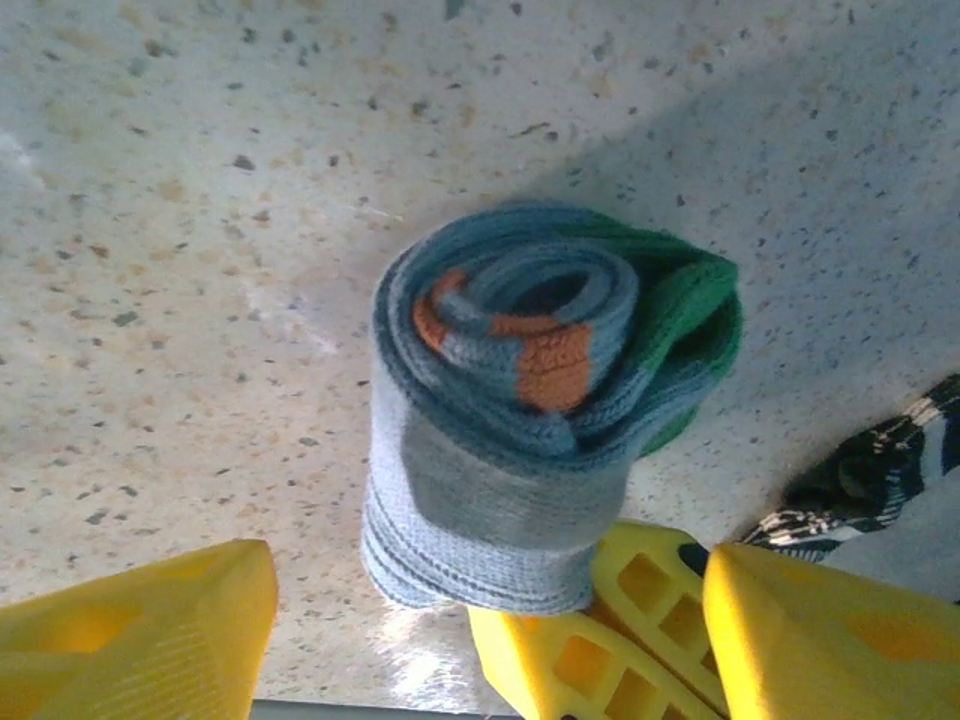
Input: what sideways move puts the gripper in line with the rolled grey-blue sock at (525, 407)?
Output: Right by 0.6 centimeters.
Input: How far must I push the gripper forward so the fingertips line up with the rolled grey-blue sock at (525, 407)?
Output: About 1.0 centimeters.
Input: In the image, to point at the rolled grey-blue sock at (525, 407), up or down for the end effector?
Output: Up.
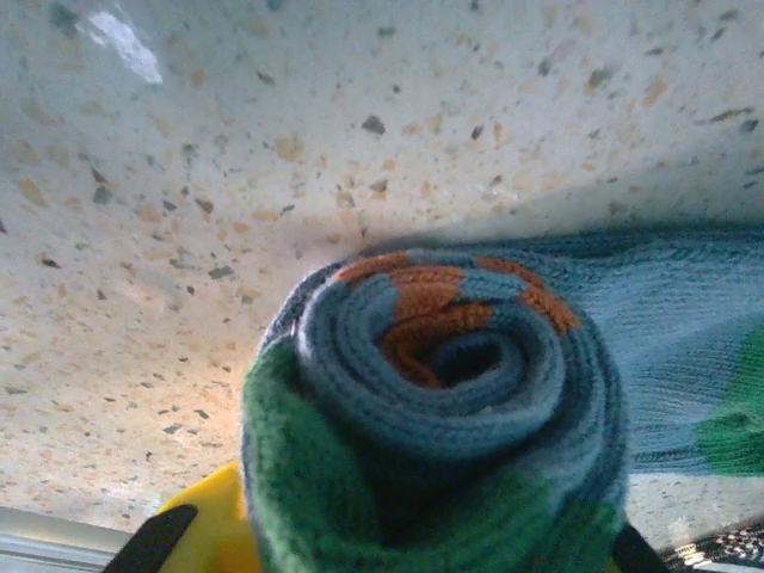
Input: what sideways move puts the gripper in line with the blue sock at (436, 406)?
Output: Right by 0.6 centimeters.
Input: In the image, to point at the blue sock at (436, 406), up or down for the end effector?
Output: Up.
